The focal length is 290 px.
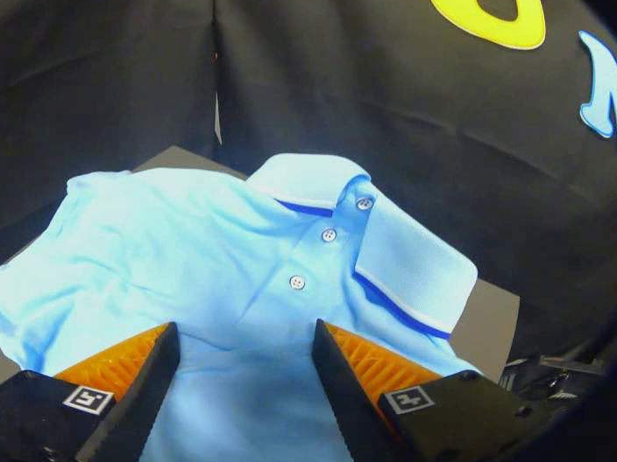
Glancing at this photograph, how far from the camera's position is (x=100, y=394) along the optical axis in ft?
0.188

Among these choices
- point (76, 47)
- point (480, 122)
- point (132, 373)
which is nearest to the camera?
point (132, 373)

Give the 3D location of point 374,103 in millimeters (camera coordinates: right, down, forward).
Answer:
(168, -334, 599)

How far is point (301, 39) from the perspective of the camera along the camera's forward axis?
0.511m

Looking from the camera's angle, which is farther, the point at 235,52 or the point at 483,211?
the point at 483,211

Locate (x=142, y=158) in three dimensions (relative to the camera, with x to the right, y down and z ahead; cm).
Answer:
(-38.7, -19.7, 57.7)

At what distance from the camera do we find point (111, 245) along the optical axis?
0.546 feet

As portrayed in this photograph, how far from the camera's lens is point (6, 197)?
0.344 meters

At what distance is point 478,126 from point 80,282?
738mm

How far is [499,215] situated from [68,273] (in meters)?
0.826

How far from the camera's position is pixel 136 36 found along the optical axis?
1.205 ft

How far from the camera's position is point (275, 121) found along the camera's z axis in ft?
2.253

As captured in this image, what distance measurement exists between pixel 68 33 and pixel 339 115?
2.116 feet

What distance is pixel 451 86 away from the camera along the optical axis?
0.501m

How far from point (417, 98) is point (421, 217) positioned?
364 mm

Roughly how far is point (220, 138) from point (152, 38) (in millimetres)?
388

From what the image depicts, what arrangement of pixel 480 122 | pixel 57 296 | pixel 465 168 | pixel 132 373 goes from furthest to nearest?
1. pixel 465 168
2. pixel 480 122
3. pixel 57 296
4. pixel 132 373

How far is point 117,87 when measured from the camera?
417mm

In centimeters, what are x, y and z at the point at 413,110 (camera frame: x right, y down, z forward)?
(25.5, -30.8, 57.8)

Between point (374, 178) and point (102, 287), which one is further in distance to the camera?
point (374, 178)

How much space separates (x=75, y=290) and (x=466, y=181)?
2.492ft

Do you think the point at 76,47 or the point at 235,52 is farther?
the point at 235,52

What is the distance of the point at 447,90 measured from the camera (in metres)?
0.512
